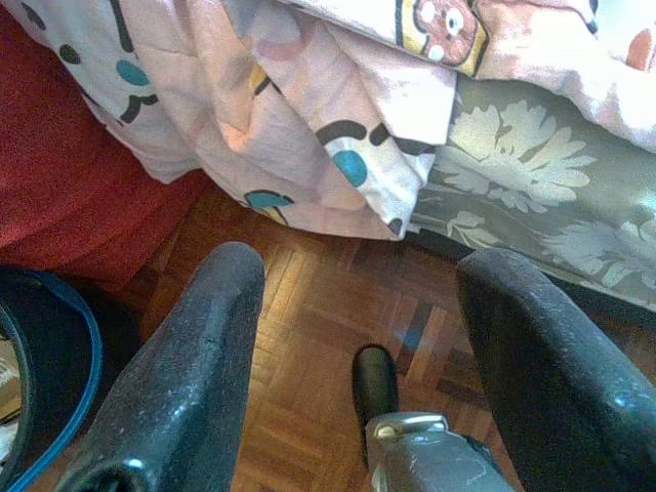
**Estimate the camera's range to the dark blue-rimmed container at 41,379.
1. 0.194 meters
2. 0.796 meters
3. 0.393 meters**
3.

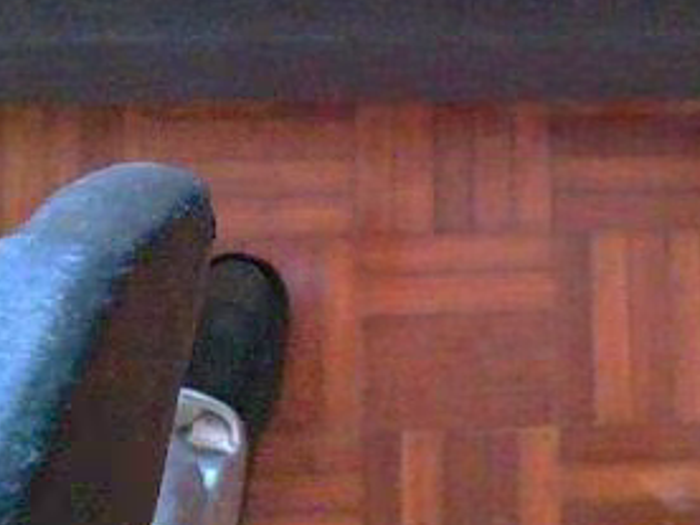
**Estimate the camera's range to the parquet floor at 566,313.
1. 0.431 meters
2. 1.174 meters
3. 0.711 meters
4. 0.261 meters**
3.

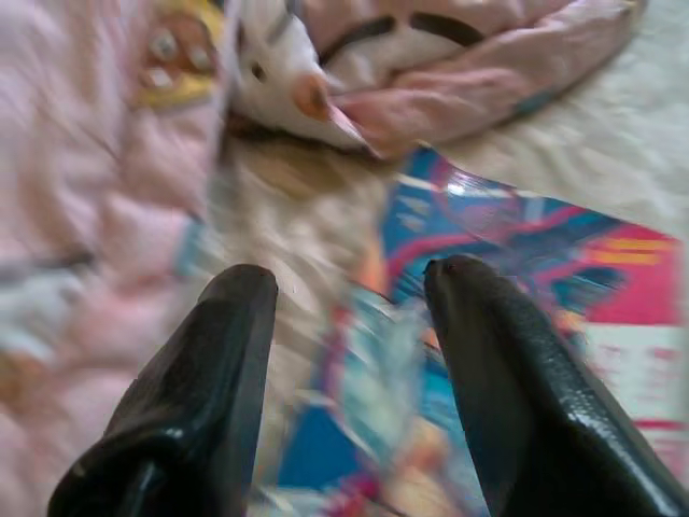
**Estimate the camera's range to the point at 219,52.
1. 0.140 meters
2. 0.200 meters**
2.

